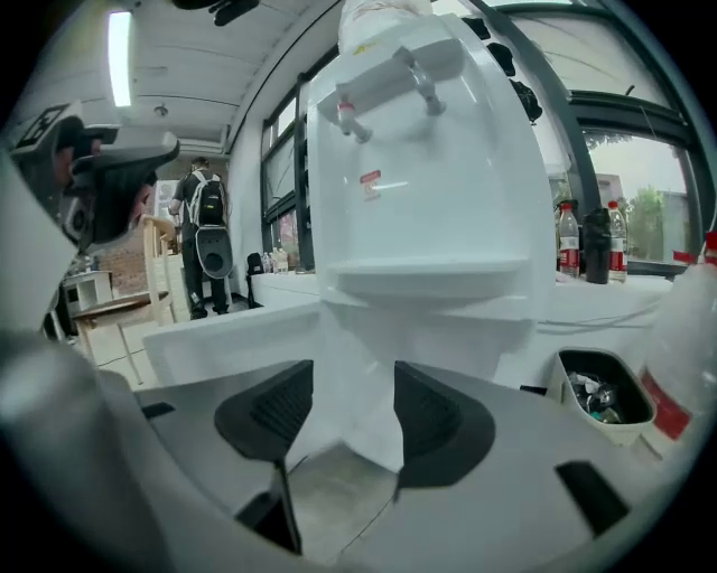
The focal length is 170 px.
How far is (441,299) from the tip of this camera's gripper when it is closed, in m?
0.11

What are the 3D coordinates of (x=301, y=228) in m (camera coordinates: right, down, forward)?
(-0.463, -0.448, 1.302)

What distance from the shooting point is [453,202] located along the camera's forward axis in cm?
15.9

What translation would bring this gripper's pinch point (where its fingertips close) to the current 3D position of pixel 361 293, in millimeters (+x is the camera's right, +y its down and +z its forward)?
(10, -40, 114)

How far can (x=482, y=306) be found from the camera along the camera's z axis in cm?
13.9

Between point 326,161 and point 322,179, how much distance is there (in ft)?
0.11

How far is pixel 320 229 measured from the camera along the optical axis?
0.801 feet

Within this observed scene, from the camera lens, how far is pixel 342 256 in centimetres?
25.9

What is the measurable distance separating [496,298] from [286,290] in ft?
3.85

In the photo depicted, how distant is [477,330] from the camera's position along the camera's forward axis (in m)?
0.18

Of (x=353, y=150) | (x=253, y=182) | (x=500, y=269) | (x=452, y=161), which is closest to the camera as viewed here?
(x=500, y=269)

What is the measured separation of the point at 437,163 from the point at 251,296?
6.565 ft

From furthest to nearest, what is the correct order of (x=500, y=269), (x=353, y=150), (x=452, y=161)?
1. (x=353, y=150)
2. (x=452, y=161)
3. (x=500, y=269)

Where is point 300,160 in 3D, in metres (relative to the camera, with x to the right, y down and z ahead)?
(-0.495, -1.055, 1.216)

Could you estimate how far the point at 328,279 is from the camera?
0.836 feet

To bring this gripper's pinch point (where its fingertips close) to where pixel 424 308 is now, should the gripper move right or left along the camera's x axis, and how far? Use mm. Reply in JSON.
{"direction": "right", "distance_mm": 79}

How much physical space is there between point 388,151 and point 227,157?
376.1 cm

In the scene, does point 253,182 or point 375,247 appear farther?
point 253,182

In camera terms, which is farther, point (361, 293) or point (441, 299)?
point (361, 293)

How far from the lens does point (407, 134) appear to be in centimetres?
17.1

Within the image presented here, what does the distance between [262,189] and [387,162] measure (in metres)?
2.26

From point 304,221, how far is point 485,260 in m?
1.39

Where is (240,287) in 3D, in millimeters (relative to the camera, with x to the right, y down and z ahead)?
(-1729, 48, 2175)

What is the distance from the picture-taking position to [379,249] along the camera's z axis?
0.23m

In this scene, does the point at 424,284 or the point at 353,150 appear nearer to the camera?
the point at 424,284

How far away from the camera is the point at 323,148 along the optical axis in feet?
0.75
